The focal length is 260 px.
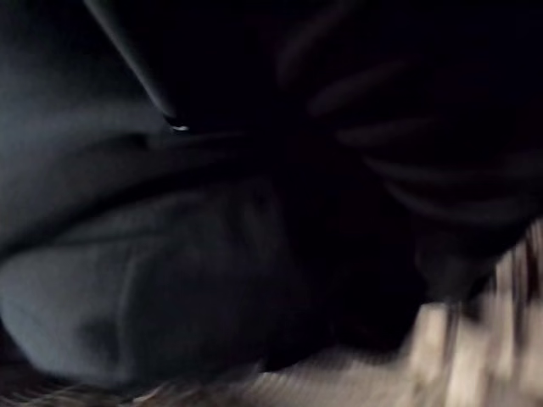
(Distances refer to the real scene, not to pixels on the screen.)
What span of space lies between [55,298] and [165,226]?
3.6 centimetres

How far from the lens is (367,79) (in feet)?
0.20

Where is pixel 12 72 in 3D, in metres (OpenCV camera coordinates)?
(-0.065, -0.036, 0.064)

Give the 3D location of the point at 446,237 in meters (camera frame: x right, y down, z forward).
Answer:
(0.055, 0.006, 0.086)

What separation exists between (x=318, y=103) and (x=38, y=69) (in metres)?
0.07

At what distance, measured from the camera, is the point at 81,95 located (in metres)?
0.07

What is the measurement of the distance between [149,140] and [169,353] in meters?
0.06

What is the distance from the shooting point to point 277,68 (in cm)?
6.3

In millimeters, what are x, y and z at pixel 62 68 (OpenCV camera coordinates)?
(-54, -38, 66)

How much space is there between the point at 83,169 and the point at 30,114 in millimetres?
18

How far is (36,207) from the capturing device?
7.5 centimetres

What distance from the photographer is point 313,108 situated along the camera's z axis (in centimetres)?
6.9

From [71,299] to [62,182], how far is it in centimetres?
3.3

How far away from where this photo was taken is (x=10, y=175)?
0.07 meters

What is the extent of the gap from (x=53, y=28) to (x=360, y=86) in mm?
74

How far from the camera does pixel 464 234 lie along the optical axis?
84mm

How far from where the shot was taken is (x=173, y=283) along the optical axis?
7.4 cm

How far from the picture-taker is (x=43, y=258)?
76 mm
